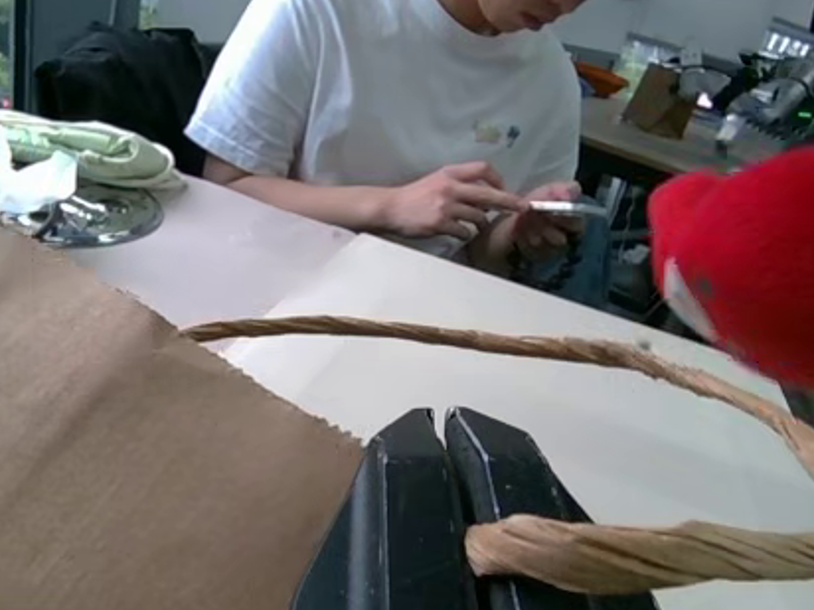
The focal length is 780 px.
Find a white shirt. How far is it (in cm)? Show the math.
Location: (346, 81)
Edge pixels: (221, 54), (572, 68)
Size in the image = √((572 - 221)² + (68 - 54)²) = 351 px
Physical size ≈ 42.5 cm
Distance = focal length · physical size / size in the image = 780 · 42.5 / 351 = 94.4 cm
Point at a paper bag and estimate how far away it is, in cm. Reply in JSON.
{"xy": [38, 526], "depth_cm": 10.8}
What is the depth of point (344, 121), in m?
0.880
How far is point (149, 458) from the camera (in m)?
0.112
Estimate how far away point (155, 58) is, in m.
0.866
